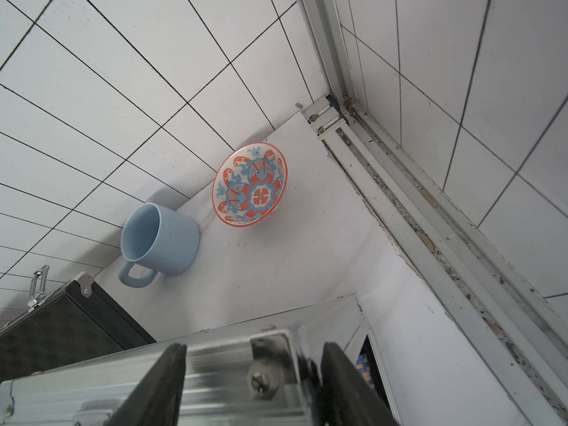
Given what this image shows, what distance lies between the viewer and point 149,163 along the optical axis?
38.9cm

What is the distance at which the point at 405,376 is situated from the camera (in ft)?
0.874

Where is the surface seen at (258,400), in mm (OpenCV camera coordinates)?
(-8, 54, 78)

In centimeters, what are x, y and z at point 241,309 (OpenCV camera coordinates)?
(-6.2, 12.8, 35.9)

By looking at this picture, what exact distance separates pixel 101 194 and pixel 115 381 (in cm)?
38.1

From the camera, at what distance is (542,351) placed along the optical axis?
0.844 feet

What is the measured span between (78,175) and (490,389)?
539 mm

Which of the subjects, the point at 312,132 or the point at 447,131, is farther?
the point at 312,132

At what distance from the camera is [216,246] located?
41.3 cm

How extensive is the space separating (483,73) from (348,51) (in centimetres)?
20.5

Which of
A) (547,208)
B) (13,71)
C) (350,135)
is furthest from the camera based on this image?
(350,135)

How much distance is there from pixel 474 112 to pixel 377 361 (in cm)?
21.4

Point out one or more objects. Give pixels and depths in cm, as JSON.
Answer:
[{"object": "patterned bowl", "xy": [250, 190], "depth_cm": 40.2}, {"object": "blue mug", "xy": [158, 241], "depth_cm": 35.1}, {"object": "silver lid", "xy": [95, 380], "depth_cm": 11.3}]

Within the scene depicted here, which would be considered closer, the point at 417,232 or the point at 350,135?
the point at 417,232

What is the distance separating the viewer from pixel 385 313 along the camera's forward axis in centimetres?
28.9

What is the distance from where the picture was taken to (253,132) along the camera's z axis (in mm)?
430

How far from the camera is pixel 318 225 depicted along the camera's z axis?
13.95 inches

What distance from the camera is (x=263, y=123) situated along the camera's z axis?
42.4cm
